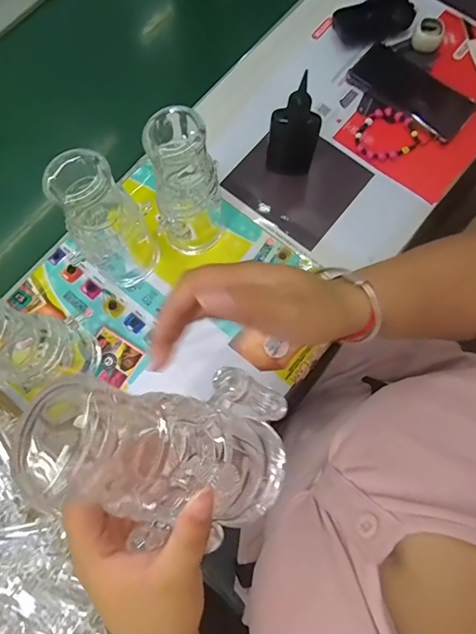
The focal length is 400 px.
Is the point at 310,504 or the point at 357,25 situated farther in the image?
the point at 357,25

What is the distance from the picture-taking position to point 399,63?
547mm

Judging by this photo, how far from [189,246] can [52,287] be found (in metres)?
0.17

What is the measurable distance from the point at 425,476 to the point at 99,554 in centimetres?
19.4

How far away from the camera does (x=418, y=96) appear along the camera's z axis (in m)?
0.54

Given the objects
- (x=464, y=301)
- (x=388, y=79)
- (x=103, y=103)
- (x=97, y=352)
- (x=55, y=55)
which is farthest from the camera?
(x=103, y=103)

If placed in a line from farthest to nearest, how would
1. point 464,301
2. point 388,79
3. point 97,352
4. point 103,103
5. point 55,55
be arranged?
point 103,103 > point 55,55 > point 388,79 > point 97,352 > point 464,301

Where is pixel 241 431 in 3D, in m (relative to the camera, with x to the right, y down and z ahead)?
(0.003, 0.076, 0.266)

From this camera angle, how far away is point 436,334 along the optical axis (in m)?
0.35

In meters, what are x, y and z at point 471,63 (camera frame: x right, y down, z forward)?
(0.322, -0.349, 0.548)

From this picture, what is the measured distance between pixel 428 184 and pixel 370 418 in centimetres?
35.7

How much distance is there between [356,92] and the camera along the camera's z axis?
1.773ft

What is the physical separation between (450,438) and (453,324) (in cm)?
12.7

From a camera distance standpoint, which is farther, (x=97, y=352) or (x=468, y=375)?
(x=97, y=352)

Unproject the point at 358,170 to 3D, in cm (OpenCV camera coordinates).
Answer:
(15.7, -19.2, 52.0)

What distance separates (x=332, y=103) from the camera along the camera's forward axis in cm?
54.0

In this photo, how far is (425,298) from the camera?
337 mm

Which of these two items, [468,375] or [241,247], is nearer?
[468,375]

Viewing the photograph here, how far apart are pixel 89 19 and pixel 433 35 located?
63.1 centimetres

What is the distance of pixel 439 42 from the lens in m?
0.54

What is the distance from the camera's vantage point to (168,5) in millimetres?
765

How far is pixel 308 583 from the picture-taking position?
258mm

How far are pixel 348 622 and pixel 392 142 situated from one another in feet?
1.70
